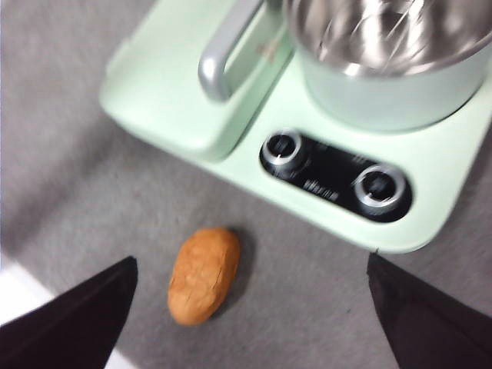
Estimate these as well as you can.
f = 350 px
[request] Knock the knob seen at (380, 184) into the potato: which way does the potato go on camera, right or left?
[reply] left
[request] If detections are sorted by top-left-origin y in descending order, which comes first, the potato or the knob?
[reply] the potato
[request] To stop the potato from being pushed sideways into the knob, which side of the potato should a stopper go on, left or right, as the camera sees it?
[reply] right
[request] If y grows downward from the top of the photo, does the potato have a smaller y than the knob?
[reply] no
